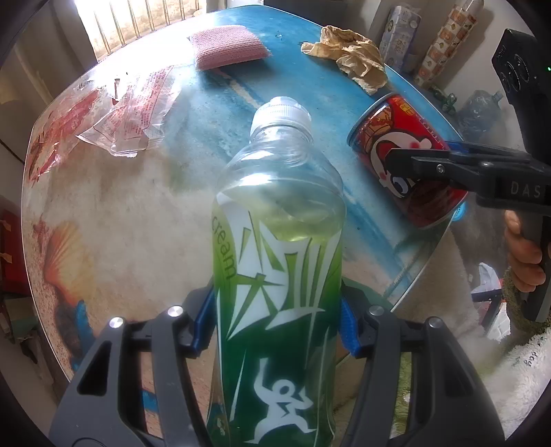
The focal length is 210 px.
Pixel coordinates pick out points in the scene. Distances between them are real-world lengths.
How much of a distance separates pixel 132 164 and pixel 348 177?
0.189m

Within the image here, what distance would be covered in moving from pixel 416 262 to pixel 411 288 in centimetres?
2.3

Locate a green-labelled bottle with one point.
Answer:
(279, 261)

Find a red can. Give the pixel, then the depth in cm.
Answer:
(414, 122), 10.8 cm

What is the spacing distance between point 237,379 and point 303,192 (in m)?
0.079

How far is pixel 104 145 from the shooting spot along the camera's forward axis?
13.8 cm

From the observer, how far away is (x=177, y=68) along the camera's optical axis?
7.81 inches

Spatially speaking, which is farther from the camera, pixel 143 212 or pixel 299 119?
pixel 143 212

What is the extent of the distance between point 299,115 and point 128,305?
175 millimetres

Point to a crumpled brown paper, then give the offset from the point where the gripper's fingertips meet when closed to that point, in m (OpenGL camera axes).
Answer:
(351,62), offset (0.095, 0.234, -0.072)

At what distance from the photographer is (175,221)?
14.2cm

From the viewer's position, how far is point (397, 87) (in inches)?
9.08

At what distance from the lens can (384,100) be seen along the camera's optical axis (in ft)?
0.375

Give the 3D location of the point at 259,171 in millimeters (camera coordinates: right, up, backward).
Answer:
(-7, 20, -89)

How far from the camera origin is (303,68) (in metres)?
0.213

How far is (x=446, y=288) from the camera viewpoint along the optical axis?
148 millimetres

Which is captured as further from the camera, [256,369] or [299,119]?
[299,119]

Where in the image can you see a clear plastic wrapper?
(134, 113)

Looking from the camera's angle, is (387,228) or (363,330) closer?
(363,330)

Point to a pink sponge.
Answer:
(229, 48)

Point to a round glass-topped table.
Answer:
[114, 213]

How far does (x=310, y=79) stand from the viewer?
20.6cm

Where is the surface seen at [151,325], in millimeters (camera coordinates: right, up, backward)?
(-48, -41, -63)
